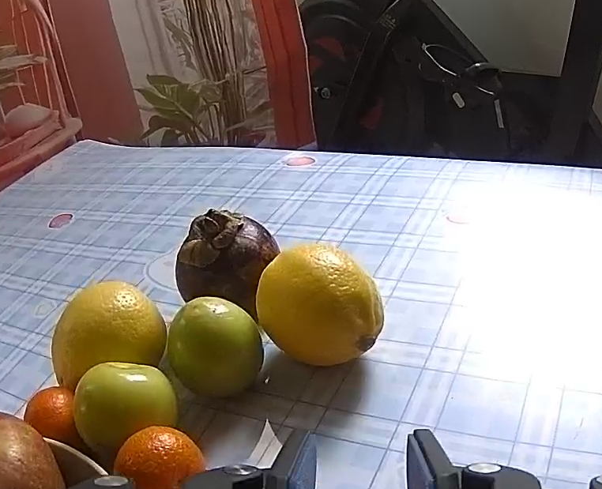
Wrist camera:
> I want to know how far the point at (x=114, y=124) is from the camera. A rough figure will do.
The distance between the camera and the point at (x=114, y=124) comes out to 1055 millimeters.
> Distance of the point at (x=411, y=268) from the lens? A rough figure will do.
The scene depth at the point at (x=411, y=268) is 346 millimeters.
> How far do you reckon the point at (x=67, y=235) is from the point at (x=332, y=34)? A rough figure will do.
The segment joining the point at (x=67, y=235) and the point at (x=332, y=34) has a length of 937 millimeters.
> Could you estimate how far the point at (x=67, y=235) is from the camera? A rough figure will do.
The camera is separated from the point at (x=67, y=235) by 487 millimeters.
> Estimate the camera's range to the point at (x=511, y=406). A rough figure will do.
The scene depth at the point at (x=511, y=406) is 240 millimeters.
> Depth of the point at (x=332, y=34) minus depth of the point at (x=460, y=50)? A rough figure will do.
Taking the point at (x=460, y=50) as the reference, the point at (x=332, y=34) is farther away by 225 millimeters.
> Determine the distance from the point at (x=114, y=124) to the point at (x=412, y=95). A rough figure will do.
Straight-line distance, the point at (x=114, y=124) to the point at (x=412, y=95): 597 millimeters.
